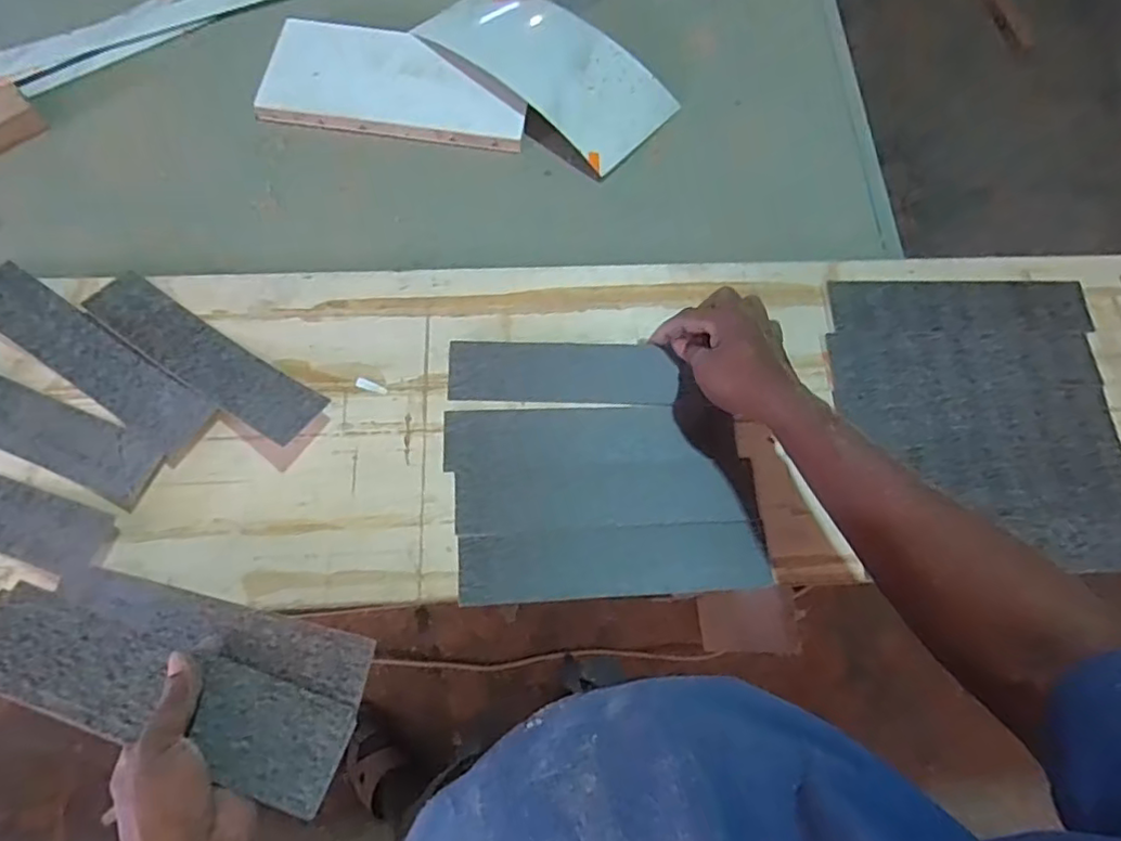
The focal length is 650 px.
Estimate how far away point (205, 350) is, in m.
0.564
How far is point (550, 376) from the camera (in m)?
0.588
